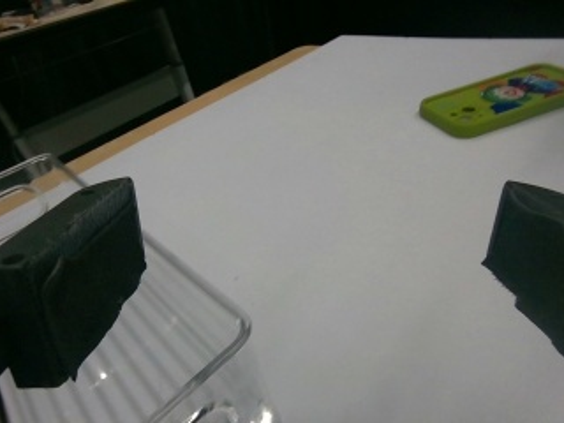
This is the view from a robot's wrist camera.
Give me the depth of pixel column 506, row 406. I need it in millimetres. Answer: About 165 mm
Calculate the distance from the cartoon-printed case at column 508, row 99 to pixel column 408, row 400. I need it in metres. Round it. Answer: About 0.31 m
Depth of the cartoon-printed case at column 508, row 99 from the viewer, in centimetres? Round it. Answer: About 36 cm
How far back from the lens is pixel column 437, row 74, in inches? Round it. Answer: About 18 in
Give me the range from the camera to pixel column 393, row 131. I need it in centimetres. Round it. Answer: About 38 cm
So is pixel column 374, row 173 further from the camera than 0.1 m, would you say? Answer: Yes
